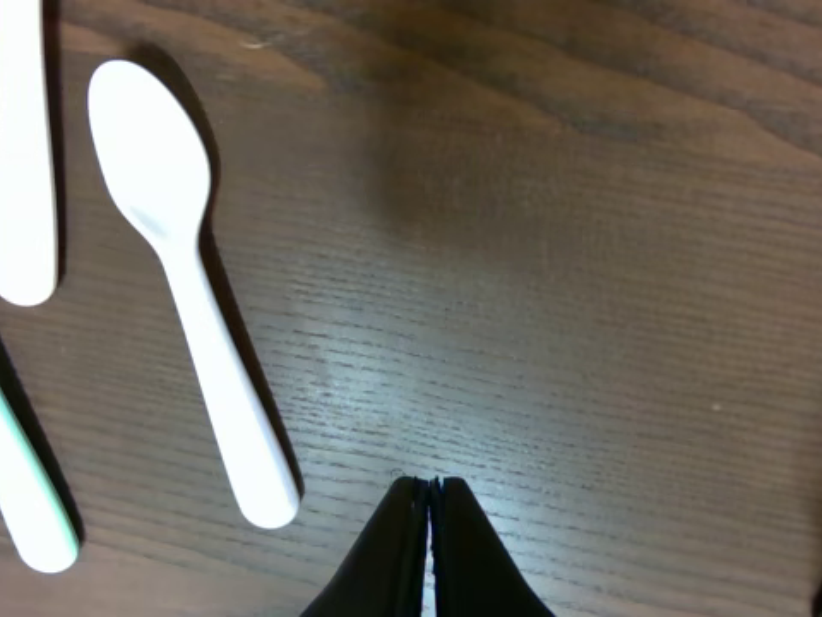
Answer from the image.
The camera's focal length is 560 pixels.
1. The white spoon near (153, 160): how far above or below the gripper axis, as the wrist camera sees it?
0.039 m up.
2. Along the viewing direction, how far away is the white spoon near (153, 160)?
0.170 m.
3. Tell me which way, left or right, the TCP should go for the white spoon near (153, 160).
Left.
